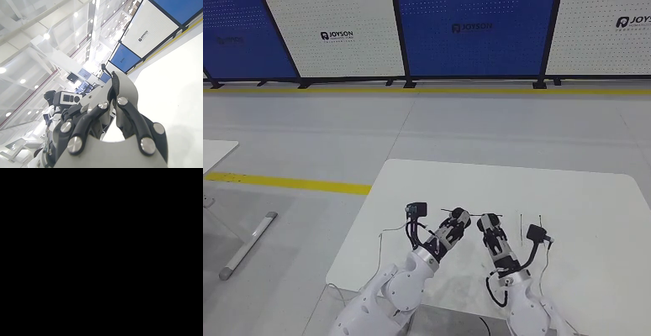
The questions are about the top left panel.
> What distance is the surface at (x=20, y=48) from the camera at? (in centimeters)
about 475.4cm
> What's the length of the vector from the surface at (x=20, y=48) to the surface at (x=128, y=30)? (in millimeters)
about 4917mm
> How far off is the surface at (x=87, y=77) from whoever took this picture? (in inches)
about 208.7in
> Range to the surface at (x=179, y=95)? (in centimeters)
about 23.4cm
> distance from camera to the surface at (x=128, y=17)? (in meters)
about 7.003m
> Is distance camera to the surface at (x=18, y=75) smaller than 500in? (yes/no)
yes
